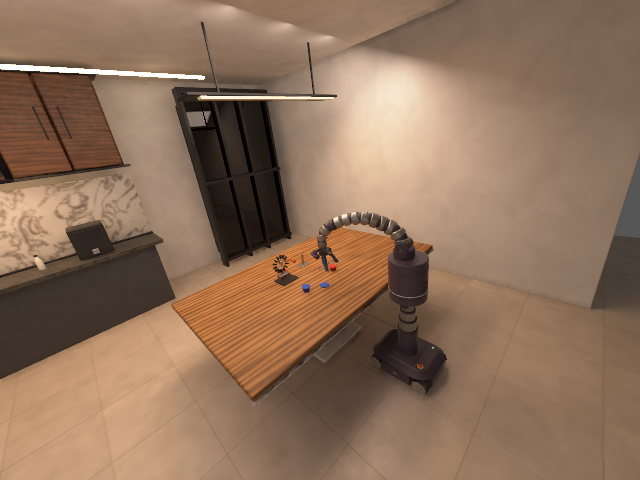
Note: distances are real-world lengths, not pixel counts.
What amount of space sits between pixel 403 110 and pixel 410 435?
337.9 centimetres

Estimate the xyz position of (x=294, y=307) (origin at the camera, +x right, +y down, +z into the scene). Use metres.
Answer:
(-0.201, 0.532, 2.022)

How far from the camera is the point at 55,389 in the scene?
8.300ft

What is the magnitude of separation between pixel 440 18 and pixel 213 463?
174.38 inches

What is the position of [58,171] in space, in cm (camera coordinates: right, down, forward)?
(-289.4, -75.8, 284.0)

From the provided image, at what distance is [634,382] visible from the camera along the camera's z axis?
1.91 m

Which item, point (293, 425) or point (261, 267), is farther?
point (261, 267)

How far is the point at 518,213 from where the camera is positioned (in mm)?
2791

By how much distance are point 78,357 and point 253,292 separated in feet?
7.87

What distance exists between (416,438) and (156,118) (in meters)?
4.99

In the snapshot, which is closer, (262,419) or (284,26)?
(262,419)

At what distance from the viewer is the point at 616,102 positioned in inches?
81.69

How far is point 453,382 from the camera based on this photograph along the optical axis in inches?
82.16

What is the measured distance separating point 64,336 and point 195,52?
367.4 centimetres

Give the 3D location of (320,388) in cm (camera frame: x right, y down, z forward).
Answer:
(0.4, 126.4, 218.4)

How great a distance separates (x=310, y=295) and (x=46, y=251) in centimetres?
343.4

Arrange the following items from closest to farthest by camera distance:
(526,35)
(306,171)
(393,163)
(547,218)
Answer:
(526,35)
(547,218)
(393,163)
(306,171)

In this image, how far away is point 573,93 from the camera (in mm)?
2219

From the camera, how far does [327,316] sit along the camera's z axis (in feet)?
6.14

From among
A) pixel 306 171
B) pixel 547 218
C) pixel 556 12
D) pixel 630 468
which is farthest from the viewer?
pixel 306 171

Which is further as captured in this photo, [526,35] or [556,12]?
[526,35]

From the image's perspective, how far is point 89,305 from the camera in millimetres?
3160

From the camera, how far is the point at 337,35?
3013 millimetres
